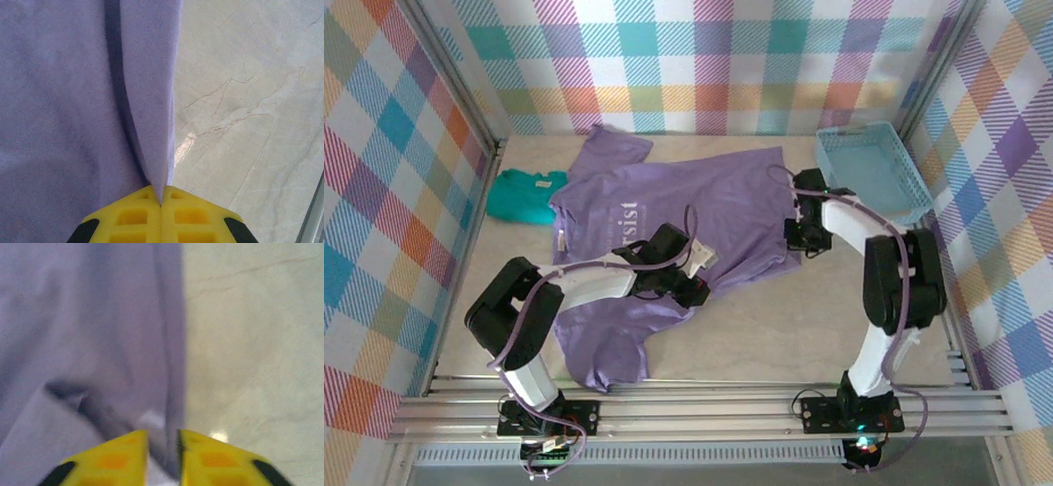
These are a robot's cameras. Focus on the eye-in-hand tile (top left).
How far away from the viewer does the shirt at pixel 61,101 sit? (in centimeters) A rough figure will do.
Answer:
around 12 centimeters
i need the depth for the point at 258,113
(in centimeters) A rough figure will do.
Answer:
around 19 centimeters
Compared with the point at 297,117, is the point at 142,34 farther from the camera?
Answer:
no
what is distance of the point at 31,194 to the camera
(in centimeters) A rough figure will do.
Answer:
around 11 centimeters
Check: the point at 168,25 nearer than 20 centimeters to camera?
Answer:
yes
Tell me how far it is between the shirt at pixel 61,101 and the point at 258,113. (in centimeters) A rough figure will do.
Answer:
around 17 centimeters
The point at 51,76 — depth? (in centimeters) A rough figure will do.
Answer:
around 11 centimeters
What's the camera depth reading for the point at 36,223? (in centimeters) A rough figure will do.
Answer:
around 10 centimeters
